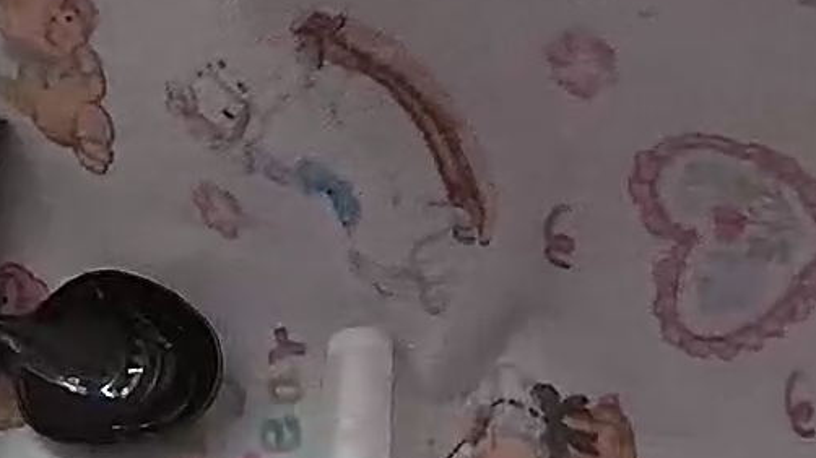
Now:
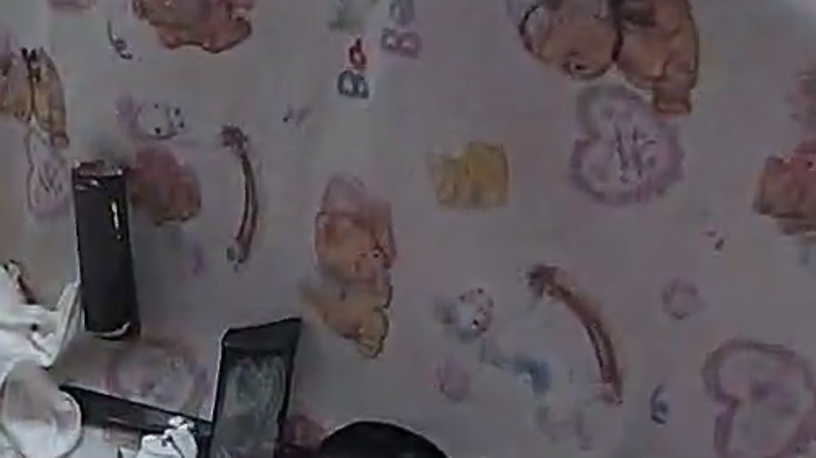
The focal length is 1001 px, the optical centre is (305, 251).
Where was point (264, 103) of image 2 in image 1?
out of view
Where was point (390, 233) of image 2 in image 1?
out of view
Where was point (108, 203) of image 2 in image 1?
out of view
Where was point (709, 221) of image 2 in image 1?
out of view
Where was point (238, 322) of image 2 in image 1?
out of view
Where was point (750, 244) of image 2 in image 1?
out of view
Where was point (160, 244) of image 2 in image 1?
out of view
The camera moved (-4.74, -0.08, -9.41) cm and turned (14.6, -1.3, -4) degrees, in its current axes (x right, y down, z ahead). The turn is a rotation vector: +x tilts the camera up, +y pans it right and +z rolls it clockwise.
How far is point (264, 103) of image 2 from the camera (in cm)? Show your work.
In image 1: out of view, so can't triangulate
Depth ≈ 23.7 cm
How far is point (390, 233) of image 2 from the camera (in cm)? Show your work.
In image 1: out of view, so can't triangulate
Depth ≈ 23.4 cm
